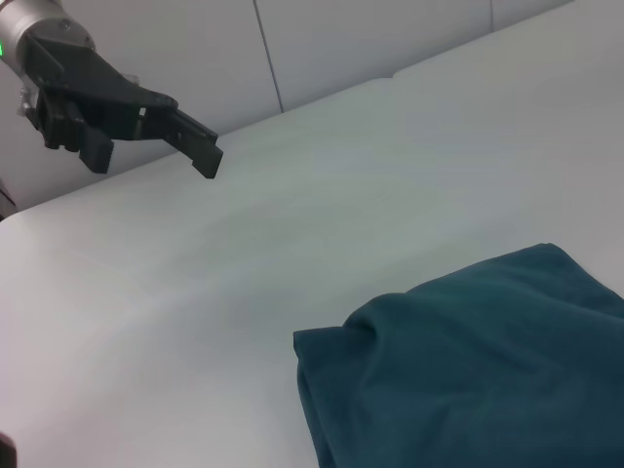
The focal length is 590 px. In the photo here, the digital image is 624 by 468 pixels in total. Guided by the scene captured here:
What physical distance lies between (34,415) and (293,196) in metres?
0.33

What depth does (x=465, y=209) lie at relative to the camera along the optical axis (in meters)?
0.55

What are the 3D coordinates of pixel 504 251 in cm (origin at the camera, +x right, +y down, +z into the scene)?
(14.9, 1.3, 47.6)

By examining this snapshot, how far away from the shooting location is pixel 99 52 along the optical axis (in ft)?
2.50

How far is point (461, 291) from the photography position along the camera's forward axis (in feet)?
1.46

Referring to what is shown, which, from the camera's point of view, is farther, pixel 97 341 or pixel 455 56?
pixel 455 56

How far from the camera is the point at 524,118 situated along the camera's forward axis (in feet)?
2.25

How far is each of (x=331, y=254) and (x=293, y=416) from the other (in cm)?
18.1

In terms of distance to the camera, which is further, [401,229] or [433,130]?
[433,130]

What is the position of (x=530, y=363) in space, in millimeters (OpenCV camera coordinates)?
(134, 81, 376)

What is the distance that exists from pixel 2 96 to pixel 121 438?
0.53 meters

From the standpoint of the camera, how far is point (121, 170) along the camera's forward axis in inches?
32.95

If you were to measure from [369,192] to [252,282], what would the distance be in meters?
0.17

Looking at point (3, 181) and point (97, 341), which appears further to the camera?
point (3, 181)

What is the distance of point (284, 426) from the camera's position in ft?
1.26

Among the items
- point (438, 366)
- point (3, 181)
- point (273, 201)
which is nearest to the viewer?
point (438, 366)

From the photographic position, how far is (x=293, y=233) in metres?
0.58

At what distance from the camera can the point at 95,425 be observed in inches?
17.04

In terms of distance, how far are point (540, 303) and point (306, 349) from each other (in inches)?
6.65

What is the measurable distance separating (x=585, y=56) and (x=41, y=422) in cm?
76.6

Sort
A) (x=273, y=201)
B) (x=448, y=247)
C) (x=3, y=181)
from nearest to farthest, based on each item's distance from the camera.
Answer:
(x=448, y=247) → (x=273, y=201) → (x=3, y=181)

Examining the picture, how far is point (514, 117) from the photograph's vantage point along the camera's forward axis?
69.3 centimetres

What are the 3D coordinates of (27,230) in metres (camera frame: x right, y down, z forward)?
(-0.358, -0.006, 0.735)
